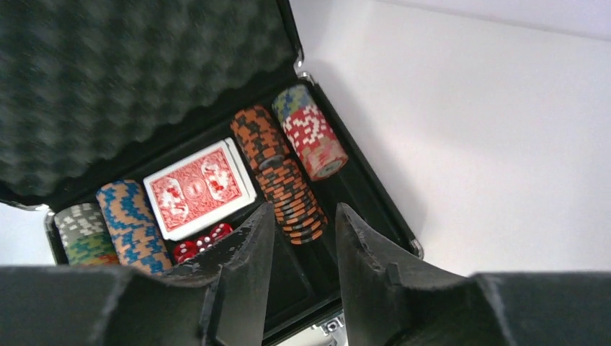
Q1. Depth to pixel [350, 255], please. I need it in centimeters.
A1. 8.5

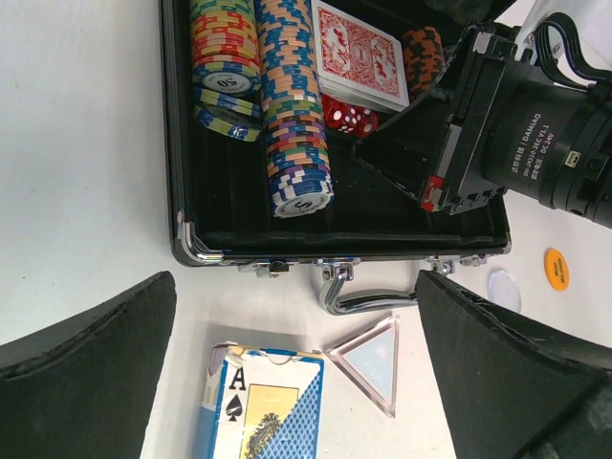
Q2. Depth to pixel [464, 325], please. I need it in centimeters.
A2. 10.7

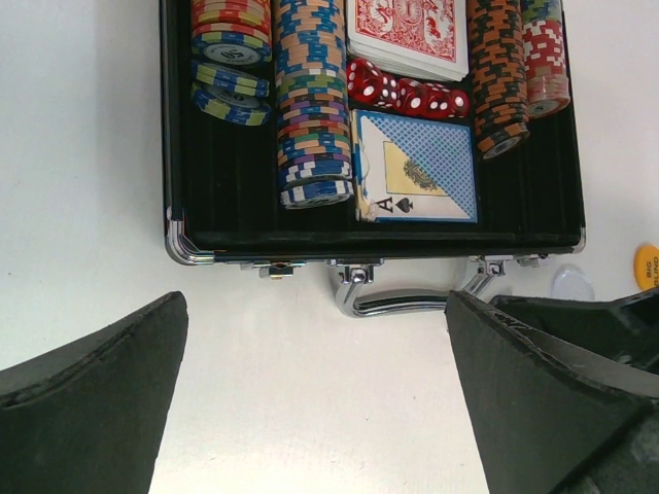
Q3. Depth to pixel [573, 66], please. I need it in centimeters.
A3. 40.5

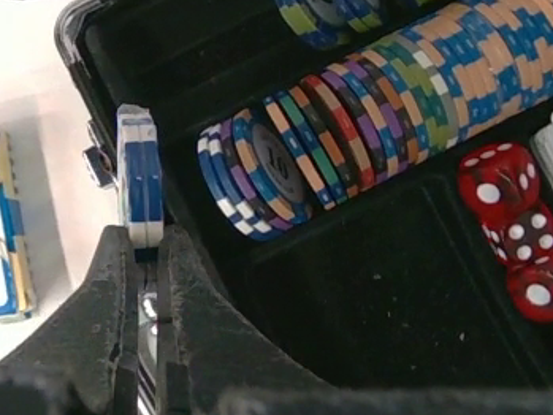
Q4. Depth to pixel [509, 100], please. I need it in centimeters.
A4. 21.2

